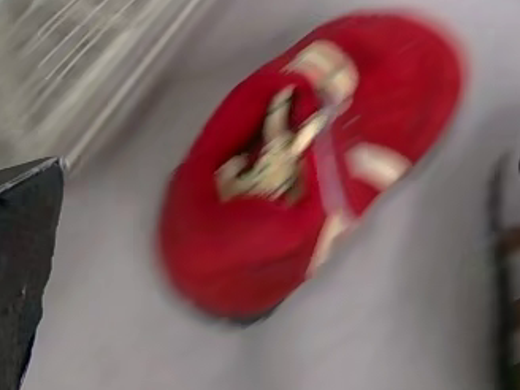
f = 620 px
From this photo, how wide is the shoe at <338, 116>, in centimeters? Round it.

7

How much distance separates the camera from the shoe at <338, 116>, in centimeters? Round it.

22

